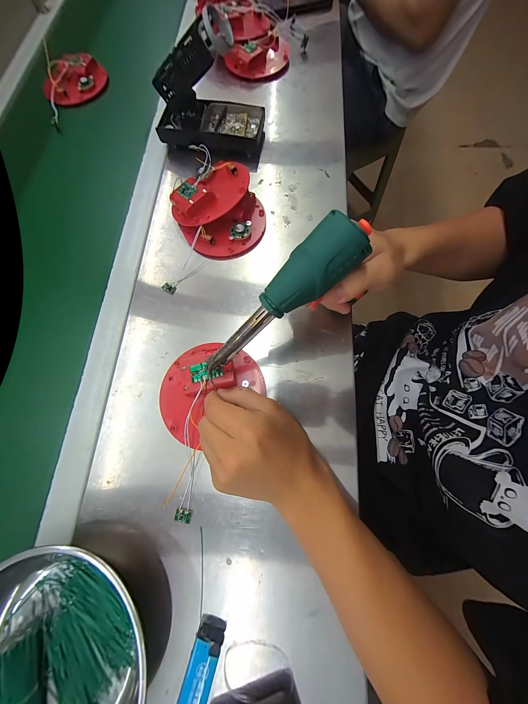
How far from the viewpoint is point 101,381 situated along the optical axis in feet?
0.916

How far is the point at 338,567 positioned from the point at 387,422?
17.8 cm

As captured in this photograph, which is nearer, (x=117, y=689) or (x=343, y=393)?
(x=117, y=689)

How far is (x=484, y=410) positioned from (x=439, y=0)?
791mm

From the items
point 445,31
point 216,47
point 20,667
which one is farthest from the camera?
point 445,31

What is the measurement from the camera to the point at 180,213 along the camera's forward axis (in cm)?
31.1

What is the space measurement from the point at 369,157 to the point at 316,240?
3.008 ft

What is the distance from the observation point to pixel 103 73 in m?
0.455

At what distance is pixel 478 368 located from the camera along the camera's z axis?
25.1 centimetres

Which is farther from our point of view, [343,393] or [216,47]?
[343,393]

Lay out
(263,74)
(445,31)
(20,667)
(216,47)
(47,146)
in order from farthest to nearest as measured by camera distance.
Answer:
(47,146)
(445,31)
(263,74)
(216,47)
(20,667)

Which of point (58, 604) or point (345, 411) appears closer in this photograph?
point (58, 604)

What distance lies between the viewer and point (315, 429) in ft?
1.713

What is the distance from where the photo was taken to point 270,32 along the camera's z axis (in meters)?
0.428

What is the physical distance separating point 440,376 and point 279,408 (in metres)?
0.239

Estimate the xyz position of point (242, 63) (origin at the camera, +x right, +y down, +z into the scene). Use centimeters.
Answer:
(-3.9, -53.3, 41.3)

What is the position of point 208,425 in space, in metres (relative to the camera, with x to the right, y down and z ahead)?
(-0.049, 0.065, 0.198)

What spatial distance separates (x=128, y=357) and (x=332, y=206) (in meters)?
0.360

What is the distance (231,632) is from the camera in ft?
0.693

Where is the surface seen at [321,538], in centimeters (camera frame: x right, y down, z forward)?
(4.6, 15.1, 18.1)

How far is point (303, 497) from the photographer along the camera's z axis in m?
0.190

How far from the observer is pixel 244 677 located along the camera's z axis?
0.668 ft

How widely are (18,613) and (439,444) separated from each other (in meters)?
0.457
